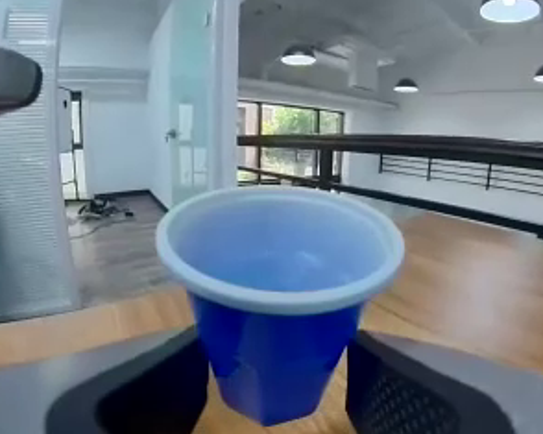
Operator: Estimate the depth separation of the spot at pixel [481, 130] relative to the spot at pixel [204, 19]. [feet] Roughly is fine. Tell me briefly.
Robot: Just about 11 ft.
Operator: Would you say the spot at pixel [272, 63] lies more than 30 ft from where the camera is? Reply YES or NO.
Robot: NO
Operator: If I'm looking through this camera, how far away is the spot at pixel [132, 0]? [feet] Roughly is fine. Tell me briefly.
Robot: Looks like 11 ft.
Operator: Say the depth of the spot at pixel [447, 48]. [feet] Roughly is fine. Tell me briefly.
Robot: Approximately 17 ft.
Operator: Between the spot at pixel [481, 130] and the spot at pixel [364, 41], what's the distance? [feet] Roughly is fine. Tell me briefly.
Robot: Looks like 11 ft.
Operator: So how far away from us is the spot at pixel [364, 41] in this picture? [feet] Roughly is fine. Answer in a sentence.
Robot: It's 13 ft away.
